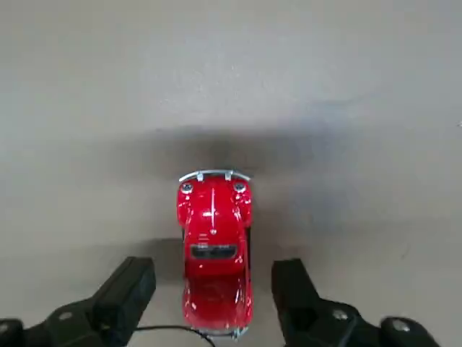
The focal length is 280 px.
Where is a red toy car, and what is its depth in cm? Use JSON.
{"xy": [214, 202], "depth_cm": 14.6}
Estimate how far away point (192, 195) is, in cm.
15.0
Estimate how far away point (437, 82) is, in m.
0.162
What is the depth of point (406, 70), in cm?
16.1
